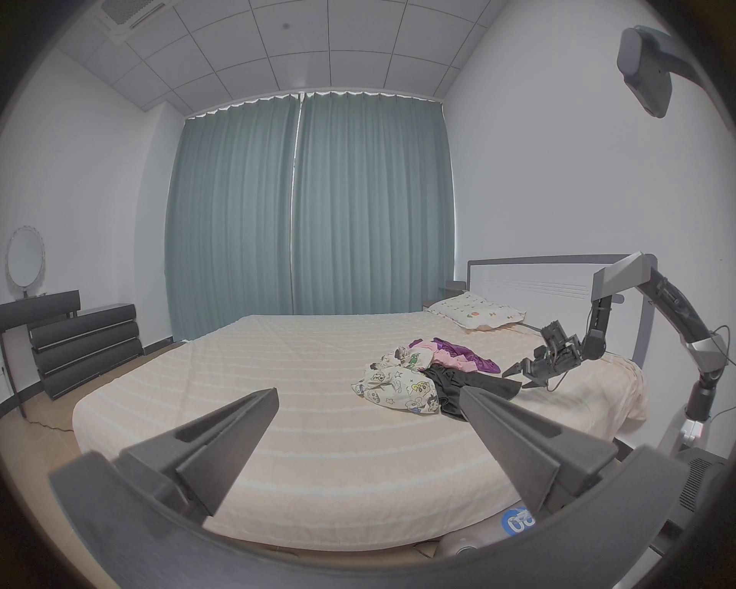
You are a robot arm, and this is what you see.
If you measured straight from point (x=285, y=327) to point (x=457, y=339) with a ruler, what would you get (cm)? ~104.8 cm
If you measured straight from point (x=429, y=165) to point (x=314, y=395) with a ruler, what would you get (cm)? ~234.8 cm
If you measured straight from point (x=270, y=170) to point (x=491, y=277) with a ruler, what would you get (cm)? ~231.1 cm
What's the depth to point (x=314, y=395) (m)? ~0.539 m
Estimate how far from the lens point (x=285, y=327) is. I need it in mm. ~1245 mm
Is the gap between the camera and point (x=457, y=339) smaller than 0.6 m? No
